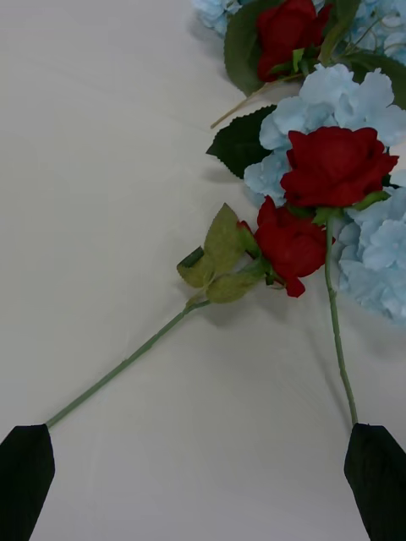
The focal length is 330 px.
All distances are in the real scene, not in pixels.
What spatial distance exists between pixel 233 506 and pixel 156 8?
0.54m

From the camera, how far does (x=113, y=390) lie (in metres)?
0.29

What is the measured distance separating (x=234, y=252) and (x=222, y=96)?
19.4 cm

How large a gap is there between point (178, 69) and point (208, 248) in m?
0.22

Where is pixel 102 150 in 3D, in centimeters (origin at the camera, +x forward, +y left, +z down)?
(34.0, 10.1, -12.4)

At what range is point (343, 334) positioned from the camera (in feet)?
1.11

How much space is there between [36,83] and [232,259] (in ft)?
0.91

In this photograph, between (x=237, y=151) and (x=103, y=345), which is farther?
(x=237, y=151)

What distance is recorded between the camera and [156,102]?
1.195ft

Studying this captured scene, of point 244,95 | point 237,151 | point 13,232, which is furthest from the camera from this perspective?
point 244,95

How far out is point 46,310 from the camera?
0.29 m

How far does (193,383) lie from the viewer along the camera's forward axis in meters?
0.30

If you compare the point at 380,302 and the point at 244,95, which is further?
the point at 244,95

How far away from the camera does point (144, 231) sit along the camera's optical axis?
327 millimetres

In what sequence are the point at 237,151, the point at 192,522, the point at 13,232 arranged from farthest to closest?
the point at 237,151 → the point at 13,232 → the point at 192,522

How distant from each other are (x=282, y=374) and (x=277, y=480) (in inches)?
3.63

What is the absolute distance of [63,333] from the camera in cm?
29.3

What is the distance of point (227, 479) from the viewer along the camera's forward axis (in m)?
0.29

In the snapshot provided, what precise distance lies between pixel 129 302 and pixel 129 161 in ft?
0.48

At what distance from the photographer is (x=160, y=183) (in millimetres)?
342

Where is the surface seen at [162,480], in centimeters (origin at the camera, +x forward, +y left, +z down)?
(28.0, 3.3, 17.9)

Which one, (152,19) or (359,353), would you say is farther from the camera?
(152,19)

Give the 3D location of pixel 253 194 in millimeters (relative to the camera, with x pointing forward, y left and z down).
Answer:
(357, -56, -82)
